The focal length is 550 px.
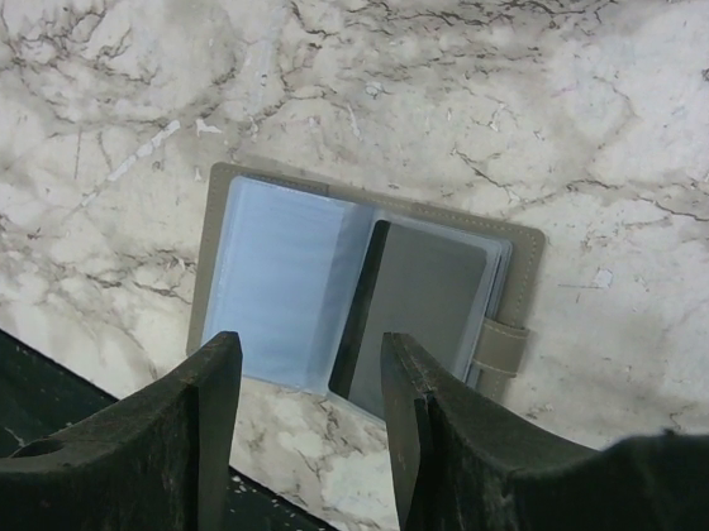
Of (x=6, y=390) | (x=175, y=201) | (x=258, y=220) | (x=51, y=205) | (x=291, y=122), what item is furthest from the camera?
(x=6, y=390)

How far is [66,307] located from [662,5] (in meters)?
0.356

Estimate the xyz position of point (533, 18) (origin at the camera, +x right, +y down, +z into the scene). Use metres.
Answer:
(0.073, -0.101, 0.227)

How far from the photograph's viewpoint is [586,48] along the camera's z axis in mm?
220

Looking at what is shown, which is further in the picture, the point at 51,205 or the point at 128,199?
the point at 51,205

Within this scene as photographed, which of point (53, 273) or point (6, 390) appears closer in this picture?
point (53, 273)

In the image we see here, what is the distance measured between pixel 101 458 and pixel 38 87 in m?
0.359

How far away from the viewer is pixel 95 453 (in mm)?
67

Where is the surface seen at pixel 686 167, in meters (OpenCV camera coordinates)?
(0.124, -0.037, 0.209)

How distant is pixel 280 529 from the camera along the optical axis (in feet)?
0.959

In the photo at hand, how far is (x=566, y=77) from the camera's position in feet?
0.733

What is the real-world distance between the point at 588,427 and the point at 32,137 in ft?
1.197

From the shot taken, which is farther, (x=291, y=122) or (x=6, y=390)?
(x=6, y=390)

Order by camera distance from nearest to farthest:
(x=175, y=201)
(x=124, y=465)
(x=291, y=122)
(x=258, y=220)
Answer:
1. (x=124, y=465)
2. (x=258, y=220)
3. (x=291, y=122)
4. (x=175, y=201)

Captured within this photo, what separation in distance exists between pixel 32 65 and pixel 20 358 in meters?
0.198

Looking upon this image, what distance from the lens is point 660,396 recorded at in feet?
0.710

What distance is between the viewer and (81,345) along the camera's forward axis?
1.133 feet

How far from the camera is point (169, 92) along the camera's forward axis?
0.998 ft

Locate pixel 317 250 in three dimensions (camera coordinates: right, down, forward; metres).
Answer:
(-0.017, -0.007, 0.252)

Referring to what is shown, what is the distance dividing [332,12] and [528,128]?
0.109 m

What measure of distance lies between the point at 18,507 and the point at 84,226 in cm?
32.8

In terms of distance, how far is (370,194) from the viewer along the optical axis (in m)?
0.259

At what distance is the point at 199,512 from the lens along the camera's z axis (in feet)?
0.326
